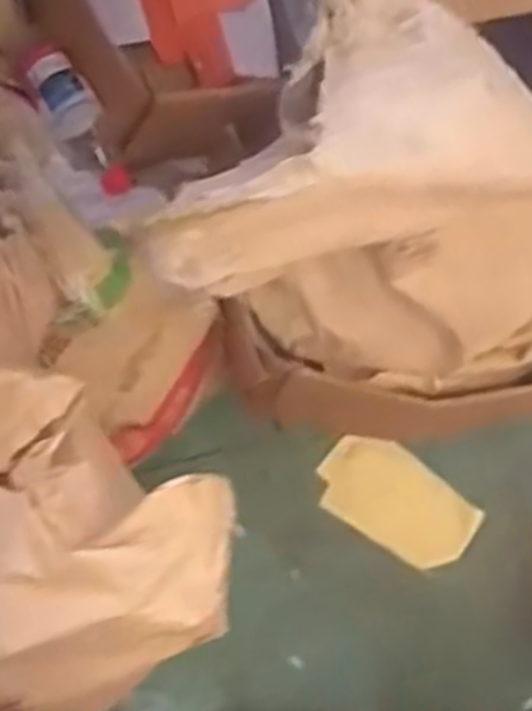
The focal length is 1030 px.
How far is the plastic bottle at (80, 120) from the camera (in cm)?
117.7
